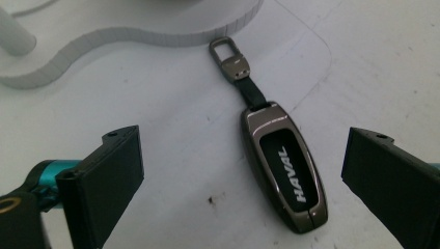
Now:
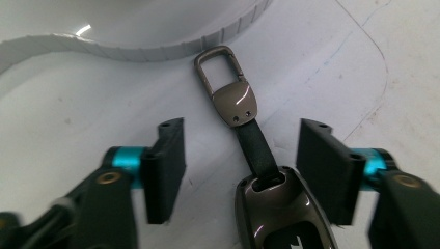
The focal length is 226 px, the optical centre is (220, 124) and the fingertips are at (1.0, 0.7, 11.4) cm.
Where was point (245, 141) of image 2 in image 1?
[244, 88]
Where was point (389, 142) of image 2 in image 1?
[338, 94]
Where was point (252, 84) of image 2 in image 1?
[246, 57]
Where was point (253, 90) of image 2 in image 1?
[247, 60]
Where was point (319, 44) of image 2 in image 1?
[286, 38]
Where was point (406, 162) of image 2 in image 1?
[350, 106]
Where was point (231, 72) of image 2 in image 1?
[233, 52]
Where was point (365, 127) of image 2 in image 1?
[321, 85]
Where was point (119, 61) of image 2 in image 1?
[161, 46]
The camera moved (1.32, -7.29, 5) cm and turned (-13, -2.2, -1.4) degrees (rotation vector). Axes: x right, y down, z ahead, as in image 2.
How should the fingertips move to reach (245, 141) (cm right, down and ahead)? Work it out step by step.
Same point in image 1: (244, 88)
Lens distortion: small
Corrected for the turn = (244, 88) rotated by (13, 2.2, 1.4) degrees = (256, 33)
Shift in y = 33 - 141 = -108 px
Pixels from centre = 33 - 124 = -91 px
Depth = (focal length * move down - pixels from centre * move ahead) / shift = (226 * (-7.29) - (-91) * 5) / (-108) = (-1647.54 - (-455)) / (-108) = -1192.54 / (-108) = 11.0 cm
Right of the camera = (x - centre x) * depth / focal length = (245 - 220) * 11.0 / 226 = 1.2 cm
Down from the camera = (y - centre y) * depth / focal length = (141 - 124) * 11.0 / 226 = 0.8 cm
Offset = (right, down, depth) - fingertips = (1.2, 0.8, 11.0) - (1.0, 0.7, 11.4) = (0.2, 0.1, -0.4) cm
Between the fingers? yes
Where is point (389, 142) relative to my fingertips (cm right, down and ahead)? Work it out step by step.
Same point in image 1: (338, 94)
Lens distortion: small
Corrected for the turn = (338, 94) rotated by (13, 2.2, 1.4) degrees = (358, 41)
Shift in y = 41 - 142 = -101 px
Pixels from centre = 41 - 124 = -83 px
Depth = (focal length * move down - pixels from centre * move ahead) / shift = (226 * (-7.29) - (-83) * 5) / (-101) = (-1647.54 - (-415)) / (-101) = -1232.54 / (-101) = 12.2 cm
Right of the camera = (x - centre x) * depth / focal length = (389 - 220) * 12.2 / 226 = 9.1 cm
Down from the camera = (y - centre y) * depth / focal length = (142 - 124) * 12.2 / 226 = 1.0 cm
Offset = (right, down, depth) - fingertips = (9.1, 1.0, 12.2) - (1.0, 0.7, 11.4) = (8.1, 0.3, 0.8) cm
Between the fingers? no
